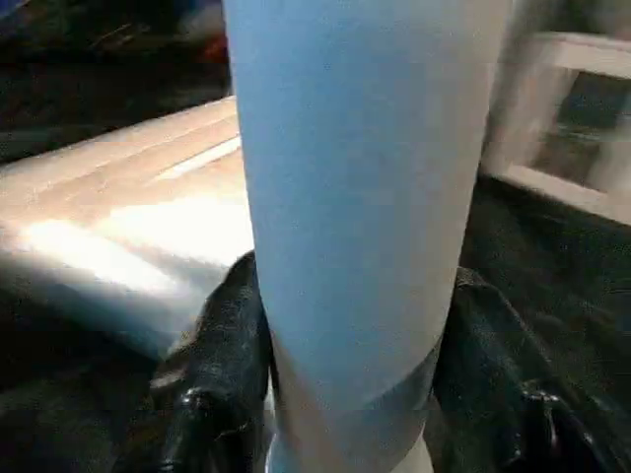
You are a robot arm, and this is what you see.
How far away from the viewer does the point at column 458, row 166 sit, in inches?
2.4 inches

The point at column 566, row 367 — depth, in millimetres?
275 millimetres

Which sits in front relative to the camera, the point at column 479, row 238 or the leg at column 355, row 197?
The leg at column 355, row 197

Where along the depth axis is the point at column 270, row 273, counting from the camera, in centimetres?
7.3 centimetres

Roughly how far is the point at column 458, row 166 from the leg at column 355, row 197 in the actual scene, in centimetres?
1.8 centimetres

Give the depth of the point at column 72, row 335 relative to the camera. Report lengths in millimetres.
245 millimetres

